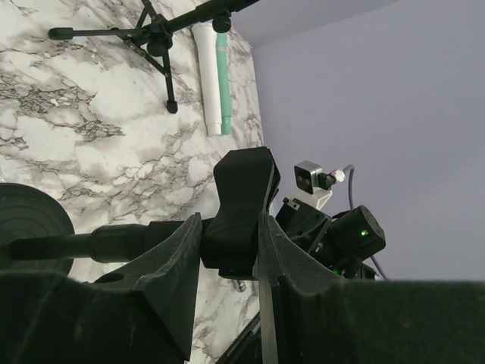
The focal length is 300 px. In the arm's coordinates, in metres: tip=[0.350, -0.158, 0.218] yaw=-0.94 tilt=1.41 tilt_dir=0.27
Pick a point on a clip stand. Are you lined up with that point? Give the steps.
Clip stand: at (155, 34)
Spot straight below the gripper: (222, 223)
Offset right in the image ≈ 0.084 m (as if seen from straight overhead; perspective puts the point's pixel left of the landing spot)
Offset up in the image ≈ 0.258 m
Image right, in the arm's axes = (cos(yaw), sin(yaw)) = (cos(-0.94), sin(-0.94)) = (0.590, -0.808)
Image up, in the arm's axes = (-sin(yaw), cos(yaw)) = (0.808, 0.590)
Move = offset right · image right + offset up · image up = 0.084 · (0.590, -0.808) + 0.258 · (0.808, 0.590) = (0.258, 0.084) m
Goal = tip + move = (0.350, -0.158) + (0.258, 0.084) = (0.608, -0.074) m
Distance to move = √(0.258² + 0.084²) = 0.271 m
Lined up (within 0.02 m)? 0.271 ≥ 0.02, so no
